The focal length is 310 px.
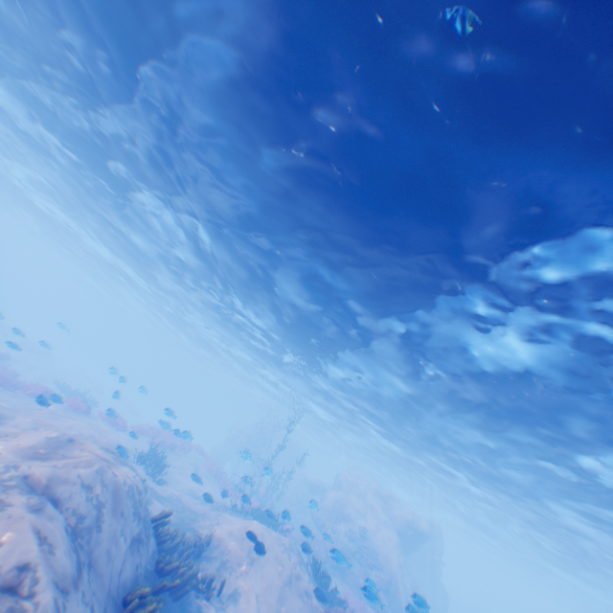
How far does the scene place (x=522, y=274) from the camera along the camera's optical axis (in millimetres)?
8273

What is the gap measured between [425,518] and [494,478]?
52.4 ft

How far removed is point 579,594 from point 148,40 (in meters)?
62.6

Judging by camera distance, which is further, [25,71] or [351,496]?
[351,496]

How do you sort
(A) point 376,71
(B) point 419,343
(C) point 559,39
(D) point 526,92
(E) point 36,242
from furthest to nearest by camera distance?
(E) point 36,242
(B) point 419,343
(A) point 376,71
(D) point 526,92
(C) point 559,39

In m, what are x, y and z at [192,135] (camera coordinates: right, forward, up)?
(-4.19, 11.22, 6.26)

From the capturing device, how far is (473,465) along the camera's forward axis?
22.1m

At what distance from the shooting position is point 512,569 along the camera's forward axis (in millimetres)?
50406

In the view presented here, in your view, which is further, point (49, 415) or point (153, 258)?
point (153, 258)

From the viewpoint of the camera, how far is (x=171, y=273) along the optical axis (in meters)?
26.2

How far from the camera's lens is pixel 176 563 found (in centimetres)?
830

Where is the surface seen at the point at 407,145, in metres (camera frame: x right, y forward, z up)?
(2.41, 7.30, 3.84)

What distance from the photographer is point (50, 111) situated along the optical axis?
15.7m

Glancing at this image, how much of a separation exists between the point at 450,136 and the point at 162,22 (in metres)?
8.29

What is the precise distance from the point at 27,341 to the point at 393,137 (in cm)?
4720

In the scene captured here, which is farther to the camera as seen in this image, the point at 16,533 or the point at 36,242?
the point at 36,242

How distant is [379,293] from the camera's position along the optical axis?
1239cm

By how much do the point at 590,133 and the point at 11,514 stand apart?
35.8 feet

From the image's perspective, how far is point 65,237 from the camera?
130 feet

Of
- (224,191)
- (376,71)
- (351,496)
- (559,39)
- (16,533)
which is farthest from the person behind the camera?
(351,496)

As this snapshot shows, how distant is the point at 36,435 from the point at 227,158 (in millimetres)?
10183

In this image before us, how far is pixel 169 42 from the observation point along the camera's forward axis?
871 centimetres

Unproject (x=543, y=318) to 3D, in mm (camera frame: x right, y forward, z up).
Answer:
(6961, 9000, -352)
